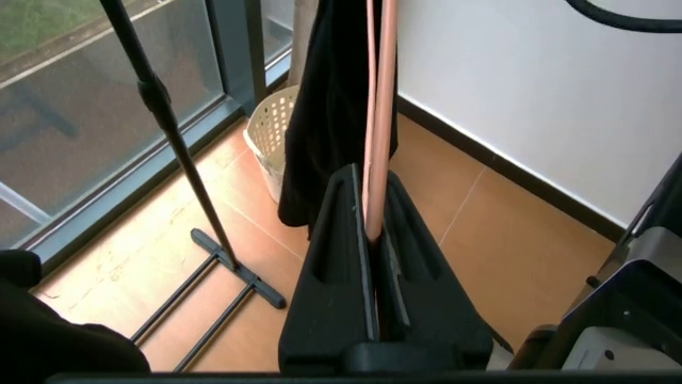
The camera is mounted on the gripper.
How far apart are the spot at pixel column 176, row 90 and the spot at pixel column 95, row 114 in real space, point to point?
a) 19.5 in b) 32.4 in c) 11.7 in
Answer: c
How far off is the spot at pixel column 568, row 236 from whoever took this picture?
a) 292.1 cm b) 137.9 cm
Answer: b
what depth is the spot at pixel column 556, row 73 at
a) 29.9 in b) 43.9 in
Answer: b
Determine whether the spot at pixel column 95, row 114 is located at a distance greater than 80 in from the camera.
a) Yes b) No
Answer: b
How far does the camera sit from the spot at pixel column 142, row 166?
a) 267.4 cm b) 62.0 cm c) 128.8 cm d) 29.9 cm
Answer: c
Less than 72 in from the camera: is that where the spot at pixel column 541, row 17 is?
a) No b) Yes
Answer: b
